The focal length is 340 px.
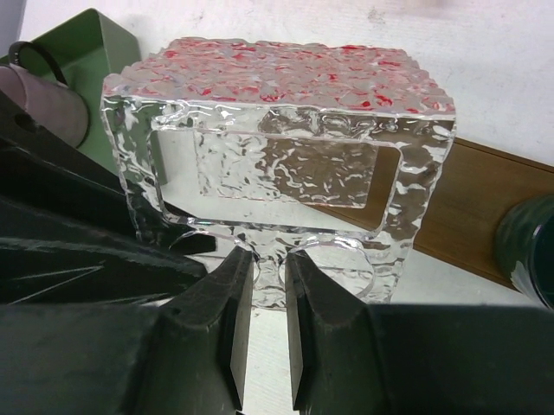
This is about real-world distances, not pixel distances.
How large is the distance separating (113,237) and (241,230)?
0.147ft

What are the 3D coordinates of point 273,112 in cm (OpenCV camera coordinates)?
(-0.1, -2.6, 9.4)

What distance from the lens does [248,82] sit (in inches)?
4.13

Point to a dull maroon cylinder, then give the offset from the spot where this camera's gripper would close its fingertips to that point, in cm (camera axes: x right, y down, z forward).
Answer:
(43, 98), offset (-25.4, -13.8, 22.5)

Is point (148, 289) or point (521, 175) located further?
point (521, 175)

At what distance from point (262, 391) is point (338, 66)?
35.8 cm

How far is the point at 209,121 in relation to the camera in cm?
9.8

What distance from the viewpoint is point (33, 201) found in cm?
12.4

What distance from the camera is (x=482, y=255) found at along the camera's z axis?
0.277 metres

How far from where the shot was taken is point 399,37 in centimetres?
31.8

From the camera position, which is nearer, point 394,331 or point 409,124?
point 394,331

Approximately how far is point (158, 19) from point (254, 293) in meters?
0.388

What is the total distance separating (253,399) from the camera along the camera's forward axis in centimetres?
37.5

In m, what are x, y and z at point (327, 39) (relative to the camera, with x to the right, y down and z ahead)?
(0.053, -0.168, 0.340)

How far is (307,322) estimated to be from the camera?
0.063m

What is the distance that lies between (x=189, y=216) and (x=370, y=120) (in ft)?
0.241

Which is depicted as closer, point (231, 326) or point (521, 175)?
point (231, 326)

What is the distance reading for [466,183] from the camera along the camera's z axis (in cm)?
27.9
